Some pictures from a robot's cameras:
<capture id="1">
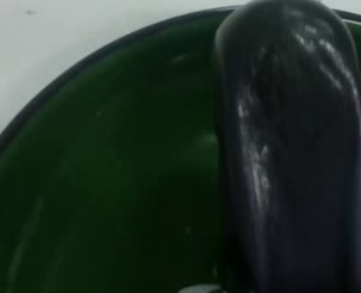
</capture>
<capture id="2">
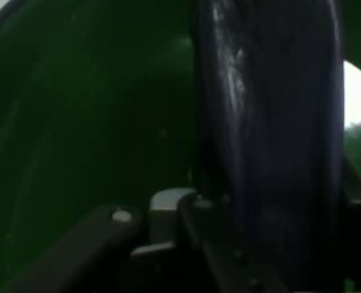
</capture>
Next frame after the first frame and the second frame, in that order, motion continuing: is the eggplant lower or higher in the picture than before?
higher
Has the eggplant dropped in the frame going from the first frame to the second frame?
no
